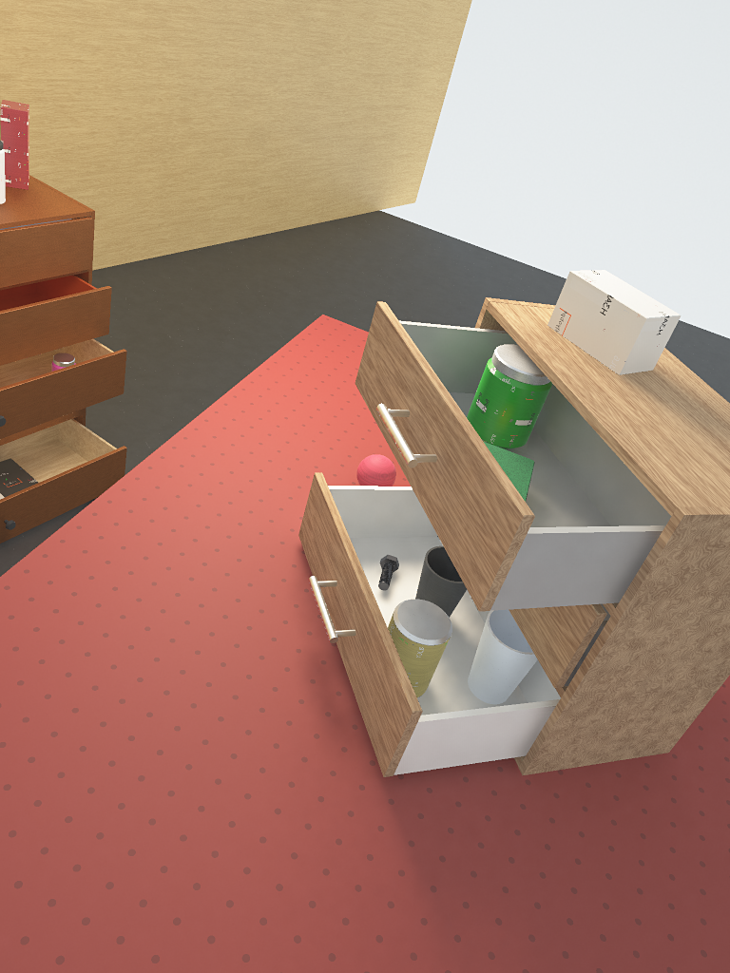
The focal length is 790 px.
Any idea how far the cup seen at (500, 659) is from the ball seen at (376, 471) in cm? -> 43.8 centimetres
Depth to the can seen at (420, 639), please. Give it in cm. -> 91.4 centimetres
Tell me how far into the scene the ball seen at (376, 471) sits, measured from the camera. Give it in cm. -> 129.2 centimetres
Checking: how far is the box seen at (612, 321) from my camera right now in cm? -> 93.0 centimetres
